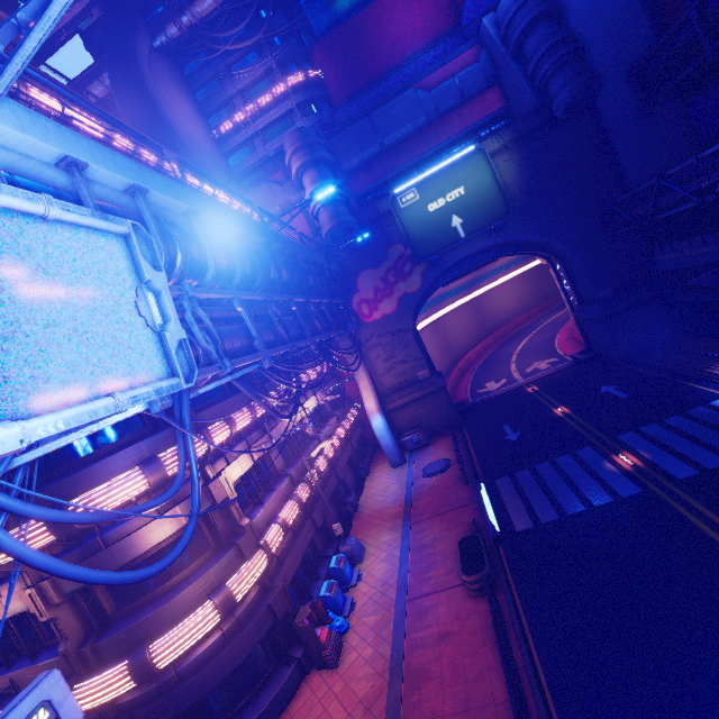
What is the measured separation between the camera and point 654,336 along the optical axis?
1014 inches

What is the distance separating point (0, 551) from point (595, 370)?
32.0 meters

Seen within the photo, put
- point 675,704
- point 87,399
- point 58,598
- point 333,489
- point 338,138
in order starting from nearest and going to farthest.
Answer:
point 87,399
point 675,704
point 58,598
point 333,489
point 338,138

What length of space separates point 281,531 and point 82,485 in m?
7.13

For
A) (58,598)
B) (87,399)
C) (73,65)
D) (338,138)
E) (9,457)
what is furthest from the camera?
(73,65)

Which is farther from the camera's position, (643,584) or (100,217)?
(643,584)

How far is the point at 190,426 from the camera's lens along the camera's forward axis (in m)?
8.64

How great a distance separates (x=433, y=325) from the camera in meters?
45.6

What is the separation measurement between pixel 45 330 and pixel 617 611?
14655mm

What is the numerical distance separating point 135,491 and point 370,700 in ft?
31.0

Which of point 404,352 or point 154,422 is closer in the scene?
point 154,422

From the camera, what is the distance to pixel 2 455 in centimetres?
364

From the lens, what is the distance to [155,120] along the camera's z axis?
27562 mm

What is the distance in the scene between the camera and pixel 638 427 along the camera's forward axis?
1792 cm

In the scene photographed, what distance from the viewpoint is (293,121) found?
125 ft

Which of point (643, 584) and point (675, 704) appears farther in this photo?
point (643, 584)

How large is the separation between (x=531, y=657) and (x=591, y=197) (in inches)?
1093

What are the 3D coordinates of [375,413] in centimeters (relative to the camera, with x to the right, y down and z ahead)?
(122, 408, 2691)

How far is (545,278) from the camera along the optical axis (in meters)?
63.2

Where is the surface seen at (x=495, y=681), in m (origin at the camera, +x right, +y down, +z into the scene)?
(3.70, 8.72, 9.73)

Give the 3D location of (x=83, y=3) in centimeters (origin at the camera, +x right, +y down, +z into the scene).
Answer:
(-3021, -3894, 3938)

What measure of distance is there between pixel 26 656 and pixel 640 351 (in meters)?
34.5

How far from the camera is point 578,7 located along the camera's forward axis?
22938mm
